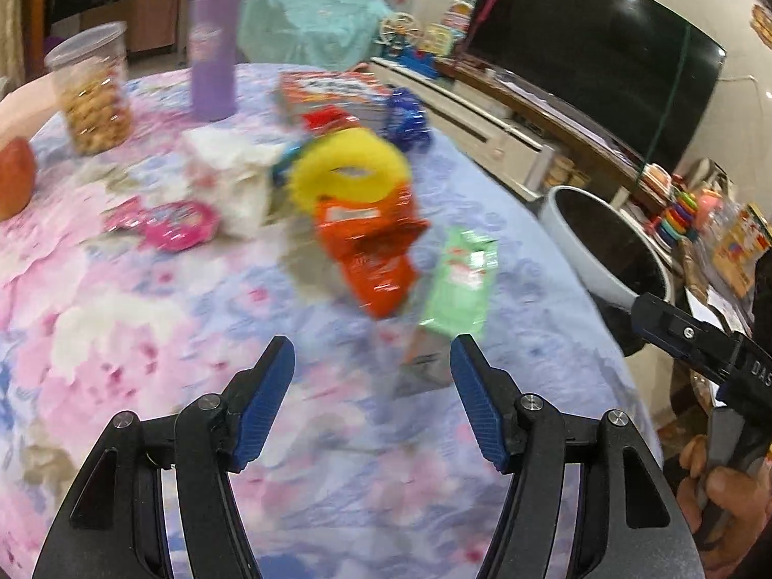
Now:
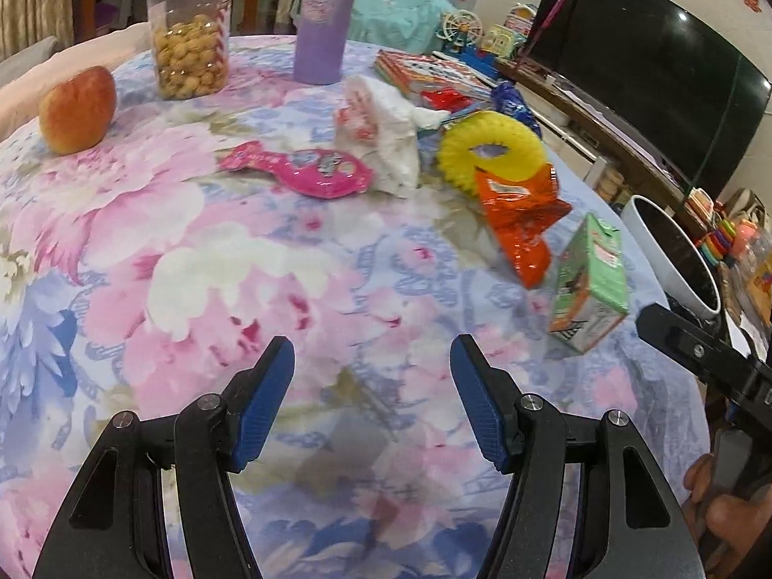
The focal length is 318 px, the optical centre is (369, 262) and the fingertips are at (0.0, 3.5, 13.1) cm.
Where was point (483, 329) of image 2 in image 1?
[314, 368]
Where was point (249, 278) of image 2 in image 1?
[115, 331]
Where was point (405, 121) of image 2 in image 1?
[230, 167]
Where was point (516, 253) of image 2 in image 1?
[359, 284]
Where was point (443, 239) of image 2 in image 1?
[285, 276]
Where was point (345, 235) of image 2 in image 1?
[190, 284]
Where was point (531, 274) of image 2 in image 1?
[381, 303]
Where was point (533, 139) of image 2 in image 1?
[387, 153]
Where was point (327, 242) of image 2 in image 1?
[176, 292]
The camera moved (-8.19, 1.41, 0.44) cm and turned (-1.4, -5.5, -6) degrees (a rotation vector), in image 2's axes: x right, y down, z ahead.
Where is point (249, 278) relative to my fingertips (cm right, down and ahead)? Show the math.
In image 1: (115, 331)
Lens distortion: too large to triangulate
Depth ≈ 15.4 cm
Right of the camera ≈ -6.1 cm
Down from the camera ≈ 0.8 cm
From the fingertips = (right, down, depth) − fingertips = (-6.1, 0.8, 15.4) − (0.0, 3.5, 13.1) = (-6.1, -2.7, 2.3) cm
Is that point where the fingertips would close? no
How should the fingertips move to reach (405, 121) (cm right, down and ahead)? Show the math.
In image 1: (230, 167)
Lens distortion: too large to triangulate
Depth ≈ 17.4 cm
Right of the camera ≈ 2.1 cm
Down from the camera ≈ -8.3 cm
From the fingertips = (right, down, depth) − fingertips = (2.1, -8.3, 17.4) − (0.0, 3.5, 13.1) = (2.1, -11.8, 4.3) cm
Is that point where the fingertips would close? no
